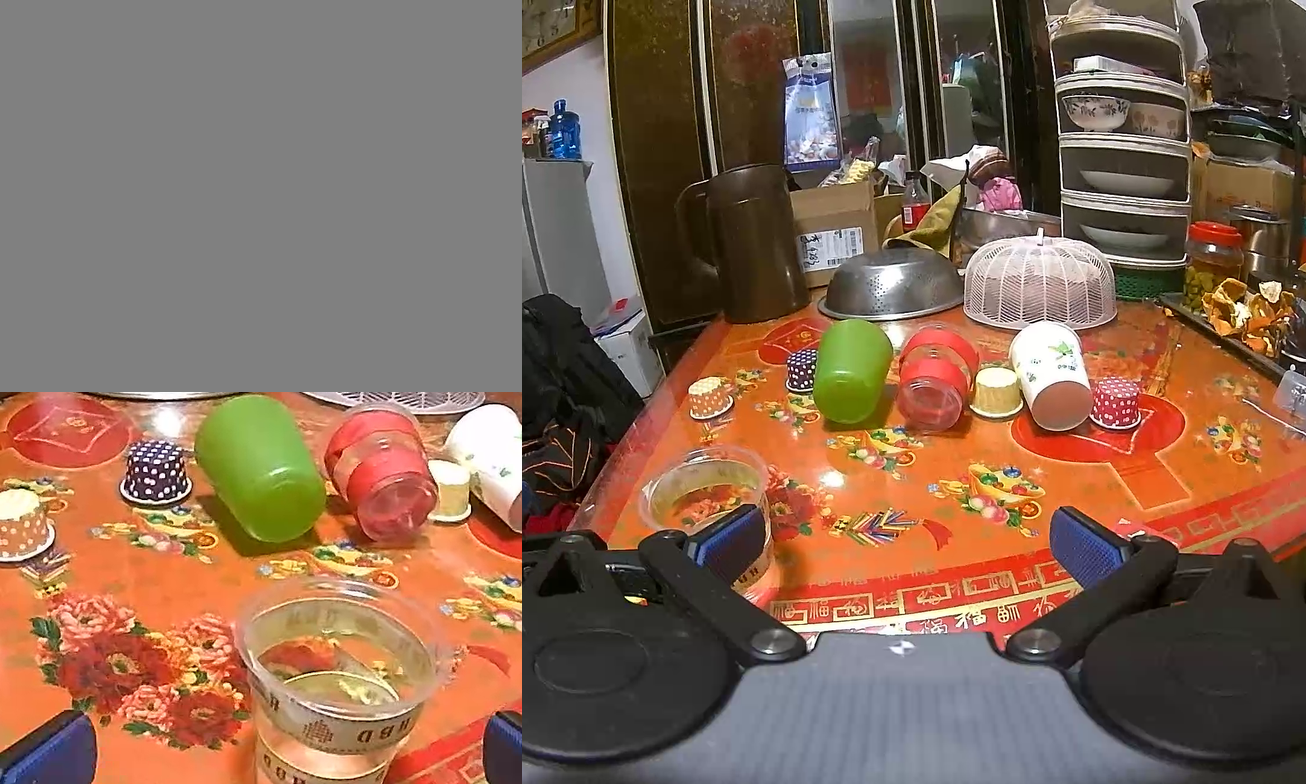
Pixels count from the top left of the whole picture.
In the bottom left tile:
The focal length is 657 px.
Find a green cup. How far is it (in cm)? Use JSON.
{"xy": [259, 468], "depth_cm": 37.9}
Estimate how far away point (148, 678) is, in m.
0.307
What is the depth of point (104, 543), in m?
0.399
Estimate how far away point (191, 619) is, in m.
0.347
